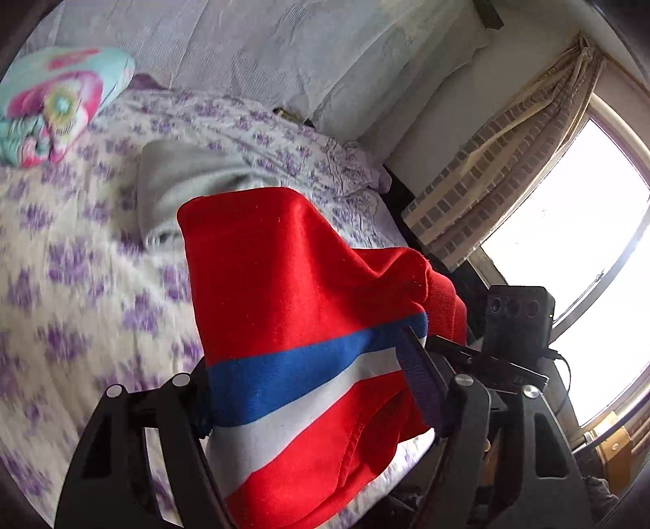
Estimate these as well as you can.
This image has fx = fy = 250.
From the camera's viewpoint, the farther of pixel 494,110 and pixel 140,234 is pixel 494,110.
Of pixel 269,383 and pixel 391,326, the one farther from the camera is pixel 391,326.
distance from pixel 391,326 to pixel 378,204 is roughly 822 millimetres
